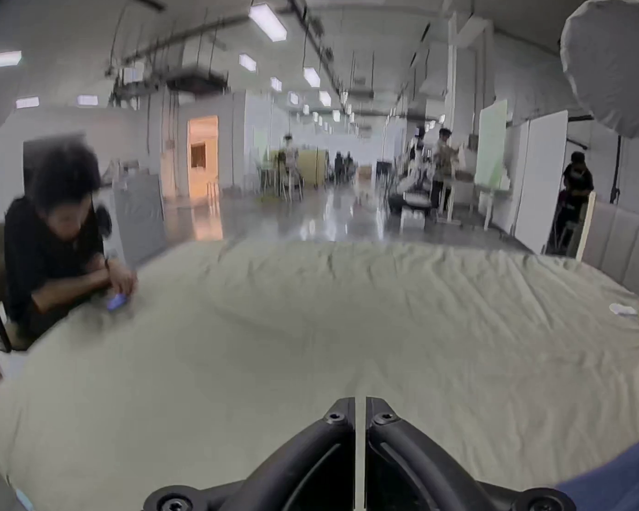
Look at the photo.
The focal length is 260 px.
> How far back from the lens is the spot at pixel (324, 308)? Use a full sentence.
From where the picture was taken, the spot at pixel (324, 308) is about 54.1cm away.
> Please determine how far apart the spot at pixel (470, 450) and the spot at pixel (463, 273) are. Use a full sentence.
In the real scene, the spot at pixel (470, 450) and the spot at pixel (463, 273) are separated by 59.2cm, point to point.
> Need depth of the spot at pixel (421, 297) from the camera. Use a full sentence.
From the viewpoint of this photo, the spot at pixel (421, 297) is 57.6cm away.
